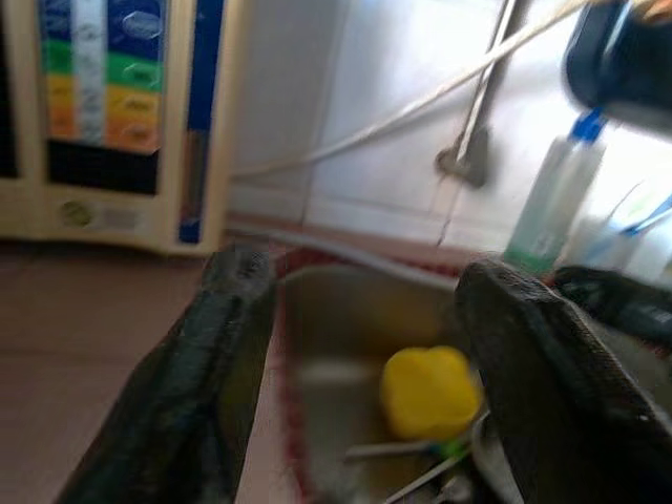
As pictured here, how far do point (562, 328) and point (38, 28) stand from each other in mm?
319

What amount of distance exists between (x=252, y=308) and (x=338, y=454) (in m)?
0.400

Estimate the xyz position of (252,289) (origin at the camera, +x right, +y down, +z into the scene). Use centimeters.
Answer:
(-1.5, 0.7, 7.7)

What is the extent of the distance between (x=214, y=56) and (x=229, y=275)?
0.251 metres

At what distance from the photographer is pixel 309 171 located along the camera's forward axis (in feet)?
1.657

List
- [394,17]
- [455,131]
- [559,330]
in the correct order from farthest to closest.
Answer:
[455,131]
[394,17]
[559,330]

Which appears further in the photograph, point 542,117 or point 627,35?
point 542,117

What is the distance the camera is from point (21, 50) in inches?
10.07

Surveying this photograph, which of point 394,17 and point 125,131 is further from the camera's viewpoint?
point 394,17

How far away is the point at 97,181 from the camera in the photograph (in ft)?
0.975

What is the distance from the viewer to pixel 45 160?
11.18 inches

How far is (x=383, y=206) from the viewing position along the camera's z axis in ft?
1.789

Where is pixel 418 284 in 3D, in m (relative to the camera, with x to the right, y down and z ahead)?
(0.095, 0.039, 0.490)

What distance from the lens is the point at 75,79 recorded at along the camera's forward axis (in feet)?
0.878

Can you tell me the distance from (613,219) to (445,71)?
30.8 cm

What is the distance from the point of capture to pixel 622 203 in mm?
596

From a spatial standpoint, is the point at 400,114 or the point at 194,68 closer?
the point at 194,68

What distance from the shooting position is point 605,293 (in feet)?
0.809

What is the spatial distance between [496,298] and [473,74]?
0.420m

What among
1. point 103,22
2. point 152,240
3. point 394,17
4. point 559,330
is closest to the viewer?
point 559,330

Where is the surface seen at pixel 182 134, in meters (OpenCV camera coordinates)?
(-0.110, -0.082, 0.298)

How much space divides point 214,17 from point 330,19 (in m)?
0.211

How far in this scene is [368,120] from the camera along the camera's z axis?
493mm
